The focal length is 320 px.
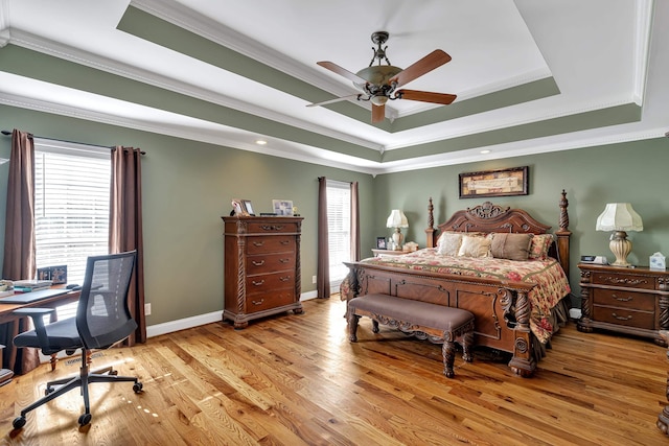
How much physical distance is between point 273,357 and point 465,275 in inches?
80.0

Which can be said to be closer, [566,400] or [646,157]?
[566,400]

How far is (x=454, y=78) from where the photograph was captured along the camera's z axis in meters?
3.57

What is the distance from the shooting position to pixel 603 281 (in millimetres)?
3672

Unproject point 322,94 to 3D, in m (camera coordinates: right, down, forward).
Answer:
(-0.14, -1.47, 3.62)

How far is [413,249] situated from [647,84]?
3.64 metres

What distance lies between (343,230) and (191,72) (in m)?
3.79

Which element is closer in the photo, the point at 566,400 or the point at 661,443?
the point at 661,443

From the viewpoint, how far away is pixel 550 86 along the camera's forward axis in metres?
3.36

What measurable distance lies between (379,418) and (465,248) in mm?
2949

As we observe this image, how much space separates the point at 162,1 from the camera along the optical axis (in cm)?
230

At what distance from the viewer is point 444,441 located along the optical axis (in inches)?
74.7

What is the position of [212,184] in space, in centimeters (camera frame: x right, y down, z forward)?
(-158, -50, 411)

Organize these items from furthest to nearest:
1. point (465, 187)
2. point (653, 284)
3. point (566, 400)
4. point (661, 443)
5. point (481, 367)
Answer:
point (465, 187) → point (653, 284) → point (481, 367) → point (566, 400) → point (661, 443)

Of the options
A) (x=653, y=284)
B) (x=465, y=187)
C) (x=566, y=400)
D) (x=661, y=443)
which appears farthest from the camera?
(x=465, y=187)

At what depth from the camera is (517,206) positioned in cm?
479

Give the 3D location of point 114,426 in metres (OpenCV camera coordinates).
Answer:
(-1.42, 1.31, 2.05)

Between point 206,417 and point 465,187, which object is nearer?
point 206,417

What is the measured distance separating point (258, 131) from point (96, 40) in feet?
5.74

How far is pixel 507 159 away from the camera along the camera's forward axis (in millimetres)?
4875

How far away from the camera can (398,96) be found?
260cm

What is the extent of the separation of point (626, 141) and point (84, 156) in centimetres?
622

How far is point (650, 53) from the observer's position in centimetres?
205
